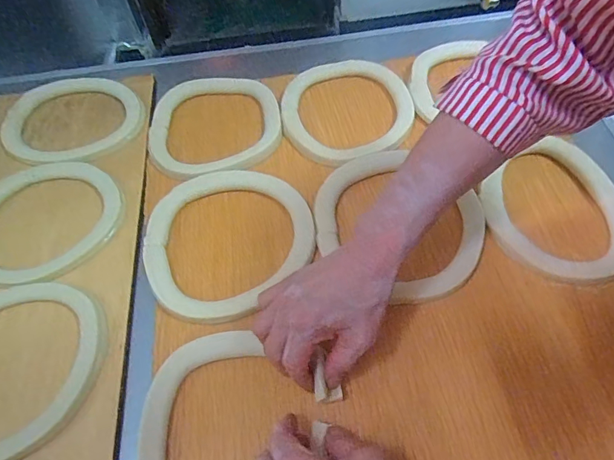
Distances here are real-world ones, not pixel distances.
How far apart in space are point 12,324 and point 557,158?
59.8 cm

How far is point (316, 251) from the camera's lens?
0.449m

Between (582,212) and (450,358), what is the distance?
0.717ft

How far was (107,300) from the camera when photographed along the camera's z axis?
435mm

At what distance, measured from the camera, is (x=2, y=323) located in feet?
1.413

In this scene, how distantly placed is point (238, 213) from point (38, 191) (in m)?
0.252

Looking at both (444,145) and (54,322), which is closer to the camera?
(444,145)

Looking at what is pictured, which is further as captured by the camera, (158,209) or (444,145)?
(158,209)

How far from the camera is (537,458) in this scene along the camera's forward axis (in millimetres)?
337

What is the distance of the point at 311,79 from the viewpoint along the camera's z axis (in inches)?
24.07

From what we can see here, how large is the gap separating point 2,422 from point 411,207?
1.284 ft

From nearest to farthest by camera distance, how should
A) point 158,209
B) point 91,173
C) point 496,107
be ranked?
point 496,107 → point 158,209 → point 91,173

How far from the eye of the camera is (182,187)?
1.642 ft

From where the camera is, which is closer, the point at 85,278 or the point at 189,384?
the point at 189,384

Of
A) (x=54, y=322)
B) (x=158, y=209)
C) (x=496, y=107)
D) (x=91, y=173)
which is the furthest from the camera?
(x=91, y=173)

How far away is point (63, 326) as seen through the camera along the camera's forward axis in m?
0.421

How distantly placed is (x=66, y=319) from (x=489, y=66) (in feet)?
1.431

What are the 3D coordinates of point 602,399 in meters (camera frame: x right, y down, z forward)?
(0.252, 0.144, 0.359)

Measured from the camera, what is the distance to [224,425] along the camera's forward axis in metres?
0.362

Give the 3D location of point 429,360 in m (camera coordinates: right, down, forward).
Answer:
(0.110, 0.118, 0.383)

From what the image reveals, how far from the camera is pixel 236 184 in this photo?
19.90 inches

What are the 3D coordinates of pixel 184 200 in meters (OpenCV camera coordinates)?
(-0.139, -0.032, 0.495)

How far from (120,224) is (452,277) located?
360mm
